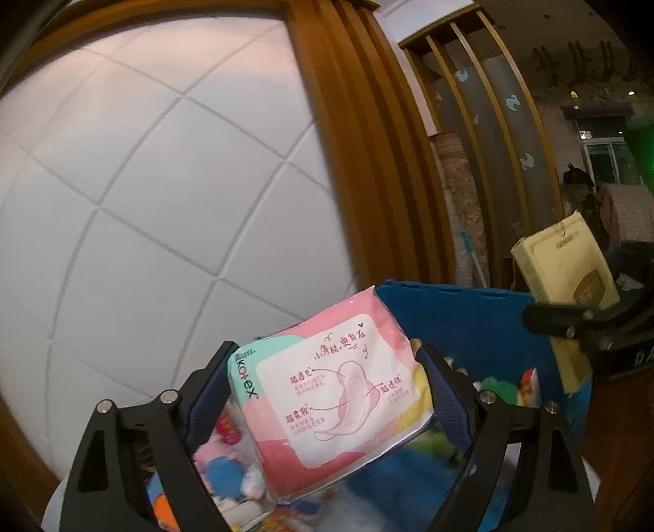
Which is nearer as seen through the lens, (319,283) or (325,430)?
(325,430)

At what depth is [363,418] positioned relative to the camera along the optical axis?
0.087m

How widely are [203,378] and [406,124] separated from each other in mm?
1049

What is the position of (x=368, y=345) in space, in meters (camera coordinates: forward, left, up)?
(0.104, -0.018, -0.029)

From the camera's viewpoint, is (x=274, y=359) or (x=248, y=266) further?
(x=248, y=266)

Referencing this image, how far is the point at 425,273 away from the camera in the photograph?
2.997 ft

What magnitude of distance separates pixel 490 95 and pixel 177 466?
161.7 centimetres

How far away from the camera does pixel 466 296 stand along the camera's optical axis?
19.16 inches

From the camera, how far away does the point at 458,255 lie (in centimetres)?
104.7

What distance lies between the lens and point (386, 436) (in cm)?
8.3

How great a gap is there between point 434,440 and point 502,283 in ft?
4.186

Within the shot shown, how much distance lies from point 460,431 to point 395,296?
63.6 centimetres

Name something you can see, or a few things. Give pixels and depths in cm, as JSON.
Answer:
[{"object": "blue plastic crate", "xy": [462, 319], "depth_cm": 50.7}]

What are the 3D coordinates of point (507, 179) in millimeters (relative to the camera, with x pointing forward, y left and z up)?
(1027, -990, 531)

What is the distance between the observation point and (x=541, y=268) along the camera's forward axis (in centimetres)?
9.6

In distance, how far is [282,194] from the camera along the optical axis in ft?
2.463

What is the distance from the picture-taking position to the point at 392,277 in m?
0.852

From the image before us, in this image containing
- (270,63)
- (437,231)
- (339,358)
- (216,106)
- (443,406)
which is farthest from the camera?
(437,231)
